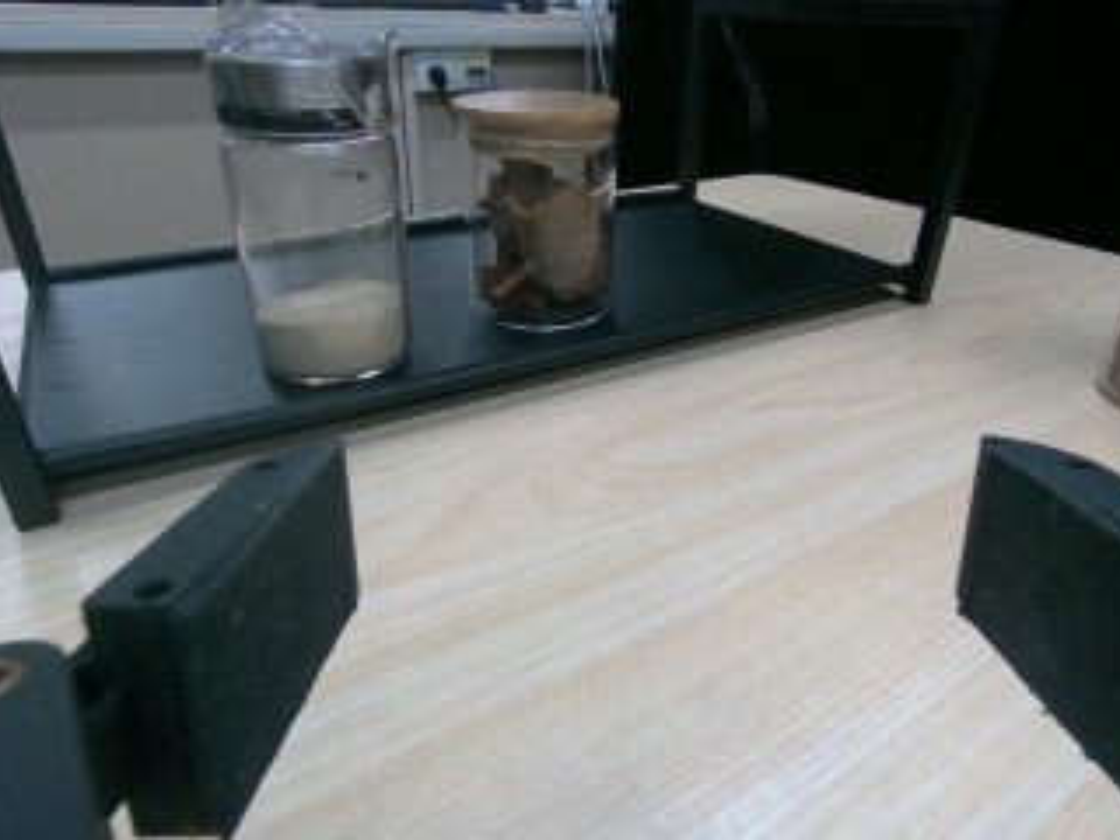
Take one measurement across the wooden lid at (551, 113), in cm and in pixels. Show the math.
True size ≈ 6.2 cm
Edges: (456, 113), (617, 113)
Size in pixels = 617 - 456 = 161 px
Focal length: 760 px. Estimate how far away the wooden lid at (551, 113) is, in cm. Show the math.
Depth = focal length × true size / size in pixels = 760 × 6.2 / 161 = 29.3 cm
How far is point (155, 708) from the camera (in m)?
0.065
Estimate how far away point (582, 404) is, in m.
0.288
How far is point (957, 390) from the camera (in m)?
0.307
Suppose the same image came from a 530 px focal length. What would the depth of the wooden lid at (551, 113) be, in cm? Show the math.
Depth = focal length × true size / size in pixels = 530 × 6.2 / 161 = 20.4 cm
